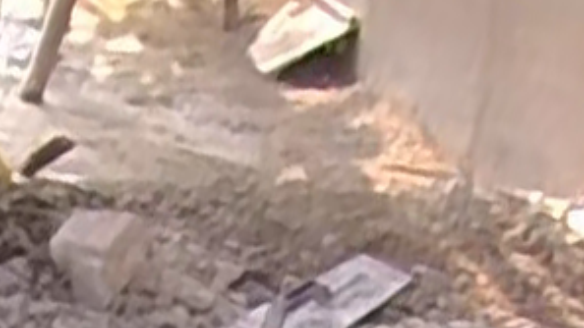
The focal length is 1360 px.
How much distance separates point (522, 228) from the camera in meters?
2.075

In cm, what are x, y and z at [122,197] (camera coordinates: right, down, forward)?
(-26.7, 5.3, 215.1)

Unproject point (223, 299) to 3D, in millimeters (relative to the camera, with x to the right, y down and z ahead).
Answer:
(-90, 178, 1782)

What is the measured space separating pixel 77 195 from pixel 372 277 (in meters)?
0.520

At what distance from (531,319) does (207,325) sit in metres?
0.452

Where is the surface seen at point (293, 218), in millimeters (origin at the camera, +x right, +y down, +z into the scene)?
(3, 82, 2026)

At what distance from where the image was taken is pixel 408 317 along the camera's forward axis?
1.793 m

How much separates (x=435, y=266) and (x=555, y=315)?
180mm

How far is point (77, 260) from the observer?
1720 mm

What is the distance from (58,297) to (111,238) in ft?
0.340

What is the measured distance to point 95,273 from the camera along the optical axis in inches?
66.11

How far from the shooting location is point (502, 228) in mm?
2098

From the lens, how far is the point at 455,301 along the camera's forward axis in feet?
6.031

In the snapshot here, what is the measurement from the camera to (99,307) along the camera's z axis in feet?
5.491

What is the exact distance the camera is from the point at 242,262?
187.2 centimetres

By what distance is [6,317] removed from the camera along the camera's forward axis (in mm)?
1584
